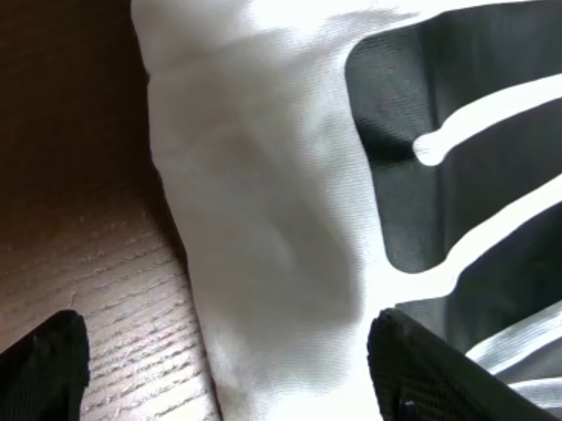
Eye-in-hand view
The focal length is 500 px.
Question: how far should the hand go to the side and up or down to be in front of the white fabric seen at (259,3)
Measure in meters.
Answer: Slide 0.007 m to the right and 0.056 m up.

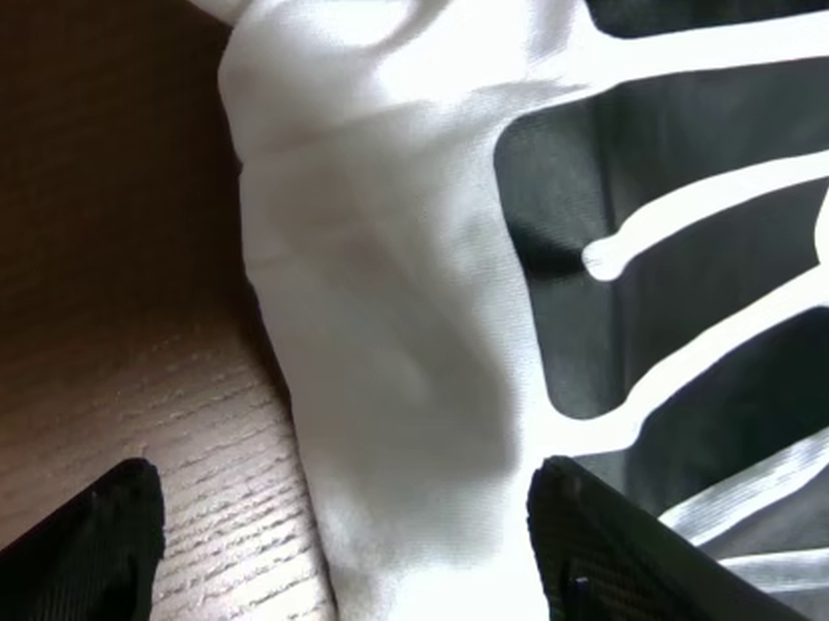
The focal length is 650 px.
Question: how far should the hand go to the side and up or down to be in front of the white fabric seen at (380,72)
Measure in meters.
Answer: Slide 0.006 m to the right and 0.054 m up.

